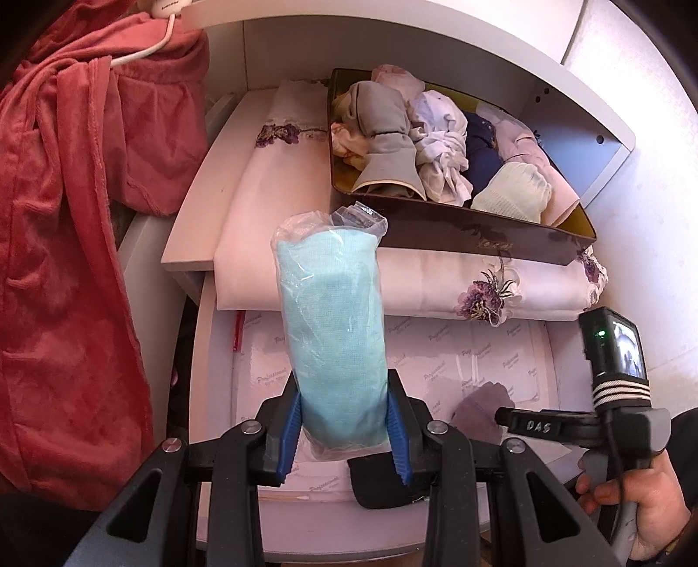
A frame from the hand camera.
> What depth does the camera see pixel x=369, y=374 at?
roughly 9.9 cm
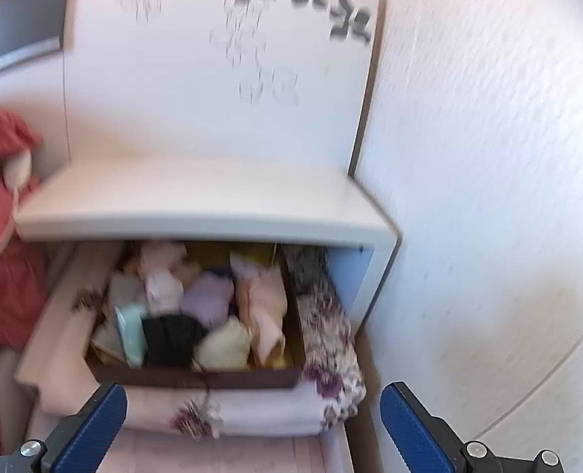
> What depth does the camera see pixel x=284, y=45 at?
roughly 45.0 cm
